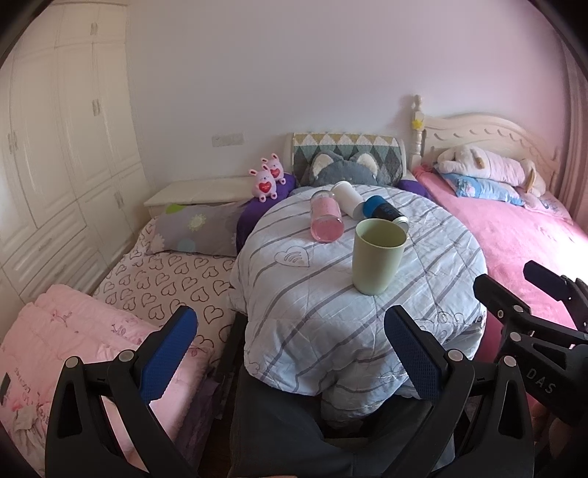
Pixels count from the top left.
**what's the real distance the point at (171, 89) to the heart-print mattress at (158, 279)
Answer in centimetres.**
144 centimetres

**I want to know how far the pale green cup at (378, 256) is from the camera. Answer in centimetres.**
29 centimetres

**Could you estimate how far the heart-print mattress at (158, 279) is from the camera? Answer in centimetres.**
103 centimetres

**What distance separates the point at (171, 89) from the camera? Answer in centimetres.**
130 centimetres

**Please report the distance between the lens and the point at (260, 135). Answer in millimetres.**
1450 millimetres

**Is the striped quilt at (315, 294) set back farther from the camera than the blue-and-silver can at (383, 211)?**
no

